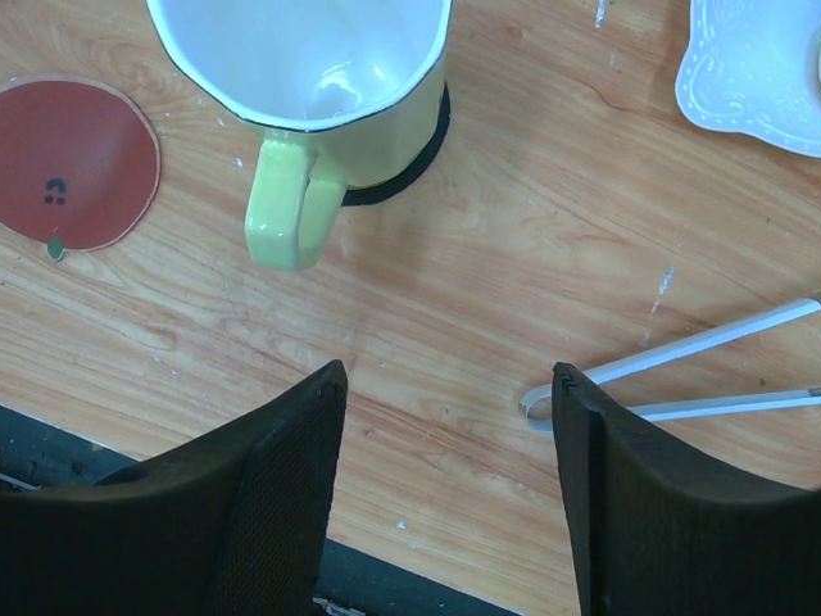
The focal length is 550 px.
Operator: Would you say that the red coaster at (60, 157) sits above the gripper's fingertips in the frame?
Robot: yep
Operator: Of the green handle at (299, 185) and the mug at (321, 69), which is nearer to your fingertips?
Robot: the green handle
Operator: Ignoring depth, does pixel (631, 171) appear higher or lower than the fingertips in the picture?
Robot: higher
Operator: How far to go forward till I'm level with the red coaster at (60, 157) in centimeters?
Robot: about 13.4 centimetres
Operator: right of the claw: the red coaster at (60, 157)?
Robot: nope
